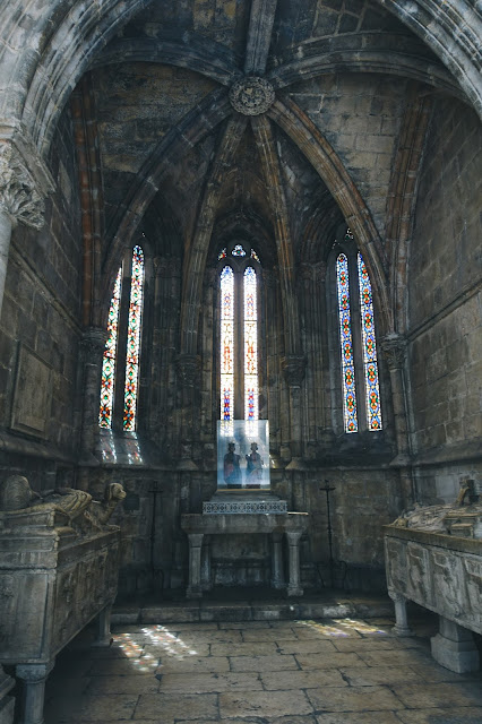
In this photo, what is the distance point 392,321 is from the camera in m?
10.3

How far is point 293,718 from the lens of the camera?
4.43m

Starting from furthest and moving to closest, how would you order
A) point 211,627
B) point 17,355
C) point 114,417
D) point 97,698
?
point 114,417
point 211,627
point 17,355
point 97,698

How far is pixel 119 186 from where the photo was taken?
392 inches

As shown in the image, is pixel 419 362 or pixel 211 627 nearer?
pixel 211 627

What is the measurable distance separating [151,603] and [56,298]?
488 cm

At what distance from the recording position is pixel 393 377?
33.6ft

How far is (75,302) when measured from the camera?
9047 millimetres

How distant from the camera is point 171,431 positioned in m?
11.1

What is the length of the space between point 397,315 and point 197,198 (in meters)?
4.74

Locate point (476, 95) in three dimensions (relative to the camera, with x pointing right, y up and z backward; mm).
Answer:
(2745, 3101, -6348)

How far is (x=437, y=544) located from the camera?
5.53 m

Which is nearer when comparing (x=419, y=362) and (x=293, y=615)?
(x=293, y=615)

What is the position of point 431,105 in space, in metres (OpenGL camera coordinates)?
(3.25, 4.37, -9.30)

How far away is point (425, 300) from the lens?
9516 mm

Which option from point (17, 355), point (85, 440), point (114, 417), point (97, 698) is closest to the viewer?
point (97, 698)

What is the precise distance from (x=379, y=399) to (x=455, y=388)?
2937 mm

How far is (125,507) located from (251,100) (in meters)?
7.64

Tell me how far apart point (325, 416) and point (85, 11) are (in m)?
8.30

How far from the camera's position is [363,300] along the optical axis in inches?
467

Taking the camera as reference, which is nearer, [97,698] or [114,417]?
[97,698]

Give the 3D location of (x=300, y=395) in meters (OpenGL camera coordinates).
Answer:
(1.26, -0.71, -11.53)

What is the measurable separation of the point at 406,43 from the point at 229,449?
24.4 ft
